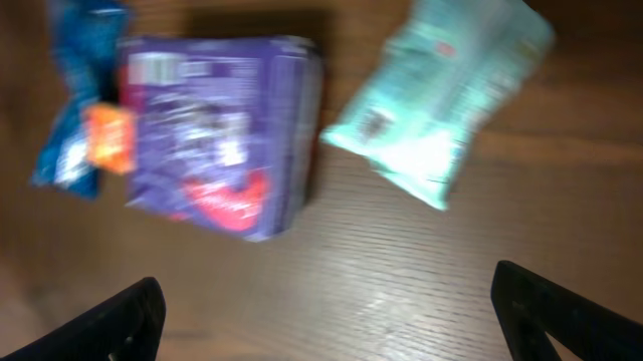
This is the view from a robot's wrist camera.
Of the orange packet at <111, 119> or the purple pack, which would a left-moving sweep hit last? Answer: the orange packet
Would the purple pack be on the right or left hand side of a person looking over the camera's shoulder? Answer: left
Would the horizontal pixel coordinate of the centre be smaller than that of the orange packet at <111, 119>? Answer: no
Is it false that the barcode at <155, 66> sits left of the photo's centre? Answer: no
